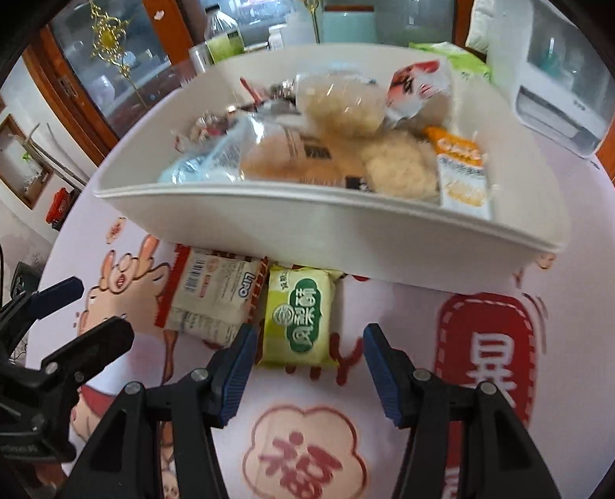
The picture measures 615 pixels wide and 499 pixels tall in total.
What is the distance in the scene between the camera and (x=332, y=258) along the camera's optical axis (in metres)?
0.136

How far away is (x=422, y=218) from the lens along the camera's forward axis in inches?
3.04

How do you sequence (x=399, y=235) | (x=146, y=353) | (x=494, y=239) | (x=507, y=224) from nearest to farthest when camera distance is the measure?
(x=494, y=239) → (x=399, y=235) → (x=507, y=224) → (x=146, y=353)

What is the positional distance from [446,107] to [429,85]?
0.079ft

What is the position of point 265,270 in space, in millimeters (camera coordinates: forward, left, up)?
(159, 28, -14)

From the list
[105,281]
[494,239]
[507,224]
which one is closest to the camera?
[494,239]

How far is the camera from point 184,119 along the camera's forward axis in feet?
0.701

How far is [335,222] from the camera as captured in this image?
0.098 m

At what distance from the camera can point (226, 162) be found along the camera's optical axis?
6.88 inches

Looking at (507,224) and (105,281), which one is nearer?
(507,224)

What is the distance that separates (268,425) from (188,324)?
0.088 metres

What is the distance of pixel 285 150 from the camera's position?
0.134 metres

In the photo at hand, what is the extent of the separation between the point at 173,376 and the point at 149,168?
0.188 meters

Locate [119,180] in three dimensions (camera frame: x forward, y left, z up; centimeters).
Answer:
(15.7, 16.6, 6.5)

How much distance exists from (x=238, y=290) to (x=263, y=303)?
0.74 inches

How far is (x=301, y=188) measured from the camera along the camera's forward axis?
8.6 cm

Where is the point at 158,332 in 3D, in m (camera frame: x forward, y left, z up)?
(0.160, 0.123, -0.066)

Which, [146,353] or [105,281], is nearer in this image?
[146,353]

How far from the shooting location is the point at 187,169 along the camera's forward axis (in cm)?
19.0

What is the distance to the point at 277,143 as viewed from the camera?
137 millimetres

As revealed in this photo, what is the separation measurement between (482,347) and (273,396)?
14.4cm

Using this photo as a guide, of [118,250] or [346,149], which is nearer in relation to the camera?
[346,149]

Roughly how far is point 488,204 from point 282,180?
0.146m
